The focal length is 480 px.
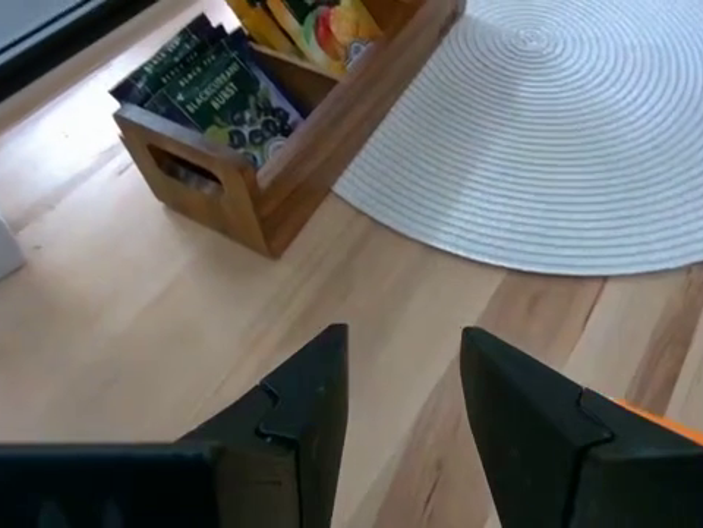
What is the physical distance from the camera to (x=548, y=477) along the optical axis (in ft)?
0.22

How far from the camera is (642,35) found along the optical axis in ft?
1.07

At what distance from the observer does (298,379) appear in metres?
0.08

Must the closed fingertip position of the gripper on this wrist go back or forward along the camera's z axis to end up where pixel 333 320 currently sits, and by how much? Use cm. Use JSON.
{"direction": "forward", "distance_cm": 11.9}

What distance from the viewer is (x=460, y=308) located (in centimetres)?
22.7

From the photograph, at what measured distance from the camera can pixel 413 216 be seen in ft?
0.83

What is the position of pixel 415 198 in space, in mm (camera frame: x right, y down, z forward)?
(35, -36, 260)

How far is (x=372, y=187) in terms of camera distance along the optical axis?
0.27 meters

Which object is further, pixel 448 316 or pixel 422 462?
pixel 448 316

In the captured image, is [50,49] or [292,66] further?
[50,49]

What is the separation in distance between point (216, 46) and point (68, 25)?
0.17 metres

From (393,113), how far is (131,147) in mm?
150

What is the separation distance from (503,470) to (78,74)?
0.36 metres

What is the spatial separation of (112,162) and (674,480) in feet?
1.01

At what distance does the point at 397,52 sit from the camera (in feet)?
0.89

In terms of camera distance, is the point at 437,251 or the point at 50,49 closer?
the point at 437,251

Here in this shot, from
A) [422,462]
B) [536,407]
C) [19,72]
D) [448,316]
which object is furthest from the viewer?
[19,72]

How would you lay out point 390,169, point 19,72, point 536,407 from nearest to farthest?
point 536,407
point 390,169
point 19,72

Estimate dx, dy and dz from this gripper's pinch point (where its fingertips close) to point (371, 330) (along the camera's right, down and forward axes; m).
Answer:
(-0.005, 0.011, 0.115)

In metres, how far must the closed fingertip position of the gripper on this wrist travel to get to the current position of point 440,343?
0.11

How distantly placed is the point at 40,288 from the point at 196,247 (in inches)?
3.10

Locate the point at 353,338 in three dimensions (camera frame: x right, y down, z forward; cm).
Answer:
(0.1, 3.5, 22.2)

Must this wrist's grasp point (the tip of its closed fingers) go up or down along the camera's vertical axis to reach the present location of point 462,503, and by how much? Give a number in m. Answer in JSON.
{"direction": "down", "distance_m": 0.075}

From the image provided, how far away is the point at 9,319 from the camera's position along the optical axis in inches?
9.22

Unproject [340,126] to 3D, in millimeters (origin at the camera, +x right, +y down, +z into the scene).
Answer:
(-5, -70, 245)

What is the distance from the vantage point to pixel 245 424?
62mm

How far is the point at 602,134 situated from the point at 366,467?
9.19 inches
